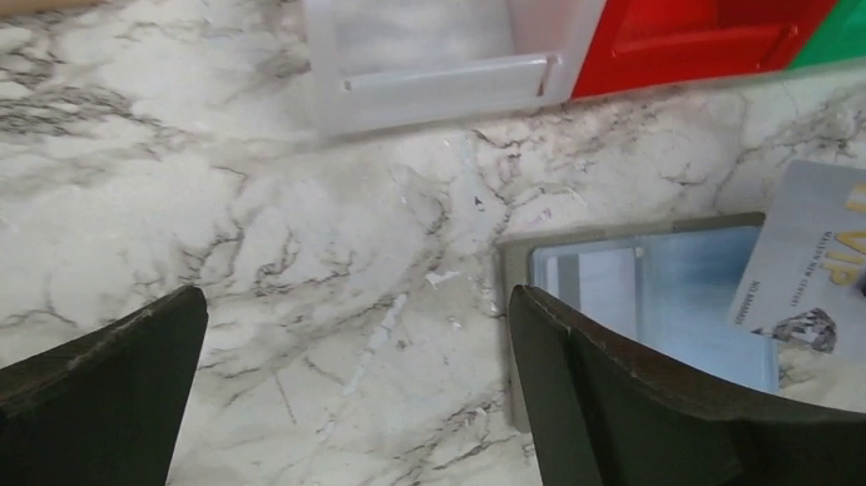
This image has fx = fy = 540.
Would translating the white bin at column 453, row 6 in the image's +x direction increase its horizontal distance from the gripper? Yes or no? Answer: Yes
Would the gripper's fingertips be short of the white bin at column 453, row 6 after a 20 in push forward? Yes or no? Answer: No
